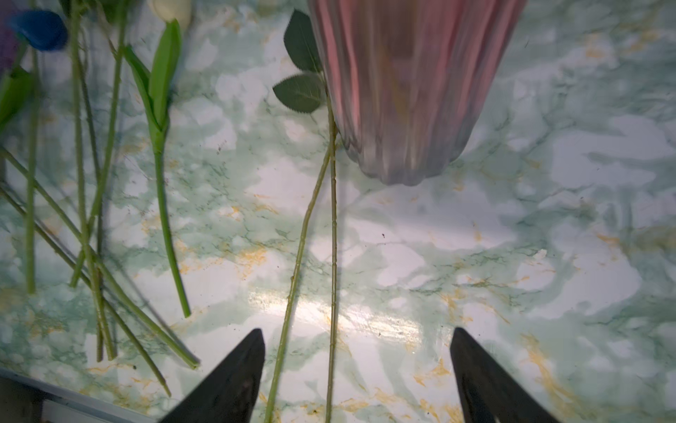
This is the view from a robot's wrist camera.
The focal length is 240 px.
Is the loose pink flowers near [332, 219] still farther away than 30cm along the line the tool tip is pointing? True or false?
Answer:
False.
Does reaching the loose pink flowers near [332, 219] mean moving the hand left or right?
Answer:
left
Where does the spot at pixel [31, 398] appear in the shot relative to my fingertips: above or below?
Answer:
Below.
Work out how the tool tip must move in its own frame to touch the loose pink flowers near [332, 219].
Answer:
1.9cm left, 2.2cm down, 13.3cm forward.
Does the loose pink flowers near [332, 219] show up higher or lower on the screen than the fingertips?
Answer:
Higher.
